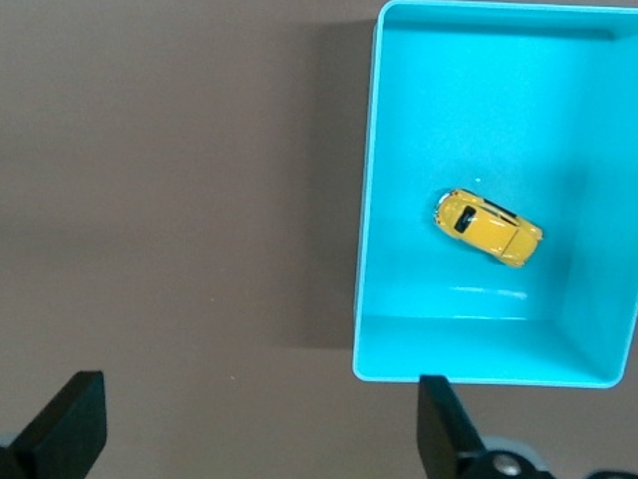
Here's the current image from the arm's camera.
Okay, and how long is the car?
A: 5.7 inches
B: 3.9 inches
C: 8.3 inches
D: 12.2 inches
B
Jaw opening for the car?
A: 1.3 inches
B: 1.8 inches
B
Kindly provide the distance between the car at column 471, row 218 and the teal bin at column 542, row 108.
A: 5.0 inches
B: 10.5 inches
A
